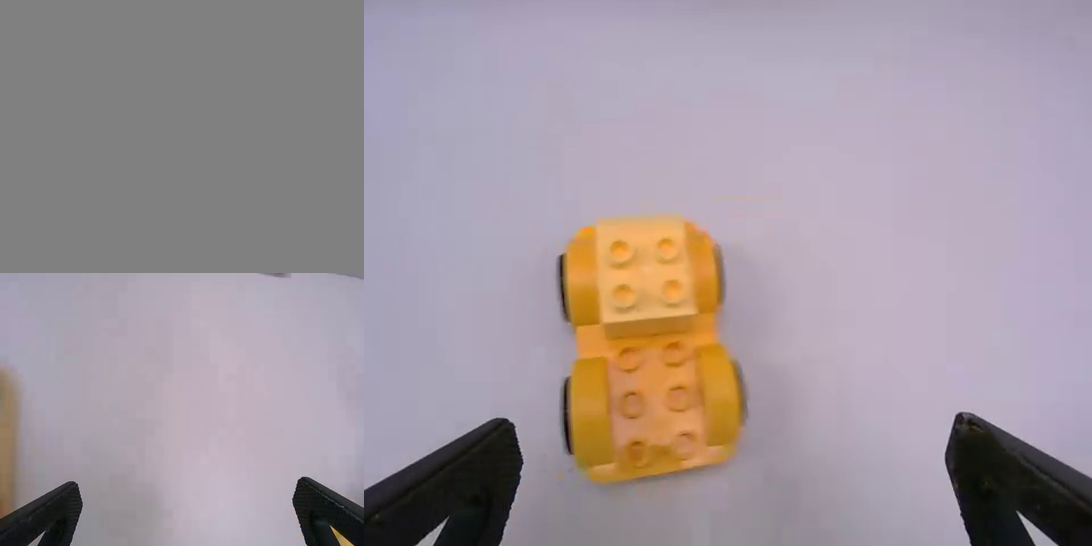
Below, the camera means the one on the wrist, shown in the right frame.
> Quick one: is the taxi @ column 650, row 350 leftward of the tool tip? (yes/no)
yes
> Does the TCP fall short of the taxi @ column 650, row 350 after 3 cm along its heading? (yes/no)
yes
